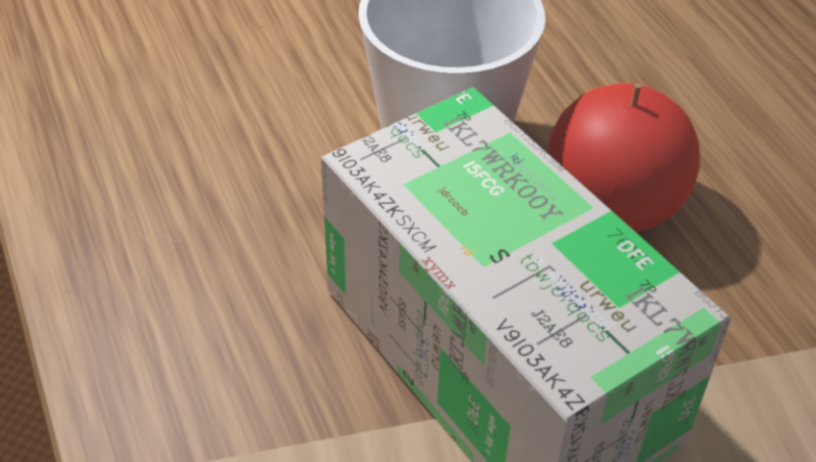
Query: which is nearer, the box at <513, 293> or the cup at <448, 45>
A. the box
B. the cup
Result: A
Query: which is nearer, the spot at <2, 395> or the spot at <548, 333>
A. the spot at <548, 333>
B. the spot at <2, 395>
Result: A
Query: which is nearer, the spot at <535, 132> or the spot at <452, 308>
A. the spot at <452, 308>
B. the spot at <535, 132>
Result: A
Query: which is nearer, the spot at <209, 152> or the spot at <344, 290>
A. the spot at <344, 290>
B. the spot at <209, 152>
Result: A
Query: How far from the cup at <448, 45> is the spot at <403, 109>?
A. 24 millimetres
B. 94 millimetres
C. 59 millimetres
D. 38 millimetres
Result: C
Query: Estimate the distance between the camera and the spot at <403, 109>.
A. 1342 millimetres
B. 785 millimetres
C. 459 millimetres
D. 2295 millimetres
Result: C
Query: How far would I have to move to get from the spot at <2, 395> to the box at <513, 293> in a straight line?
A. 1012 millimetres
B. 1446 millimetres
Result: A
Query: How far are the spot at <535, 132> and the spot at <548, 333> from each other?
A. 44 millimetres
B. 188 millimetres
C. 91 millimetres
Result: B
